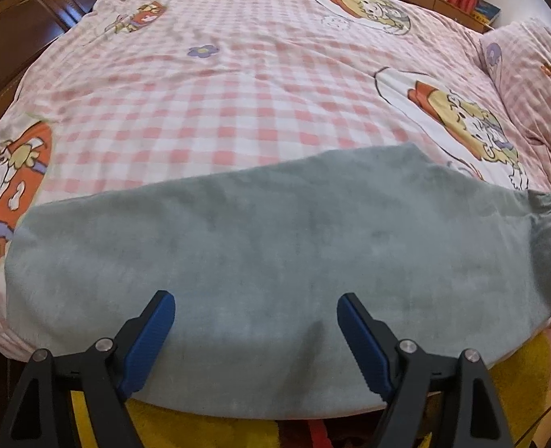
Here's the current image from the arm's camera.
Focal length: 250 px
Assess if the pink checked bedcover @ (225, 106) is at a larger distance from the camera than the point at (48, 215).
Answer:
Yes
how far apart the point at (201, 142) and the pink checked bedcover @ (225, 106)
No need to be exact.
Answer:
approx 62mm
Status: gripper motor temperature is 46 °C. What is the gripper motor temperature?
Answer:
46 °C
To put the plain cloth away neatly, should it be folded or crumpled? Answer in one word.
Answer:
Folded
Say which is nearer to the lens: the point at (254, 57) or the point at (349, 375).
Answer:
The point at (349, 375) is nearer.
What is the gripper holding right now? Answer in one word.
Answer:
Nothing
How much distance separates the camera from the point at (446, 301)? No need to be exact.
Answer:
It's 150mm away.
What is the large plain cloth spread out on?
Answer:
A pink checked bedcover
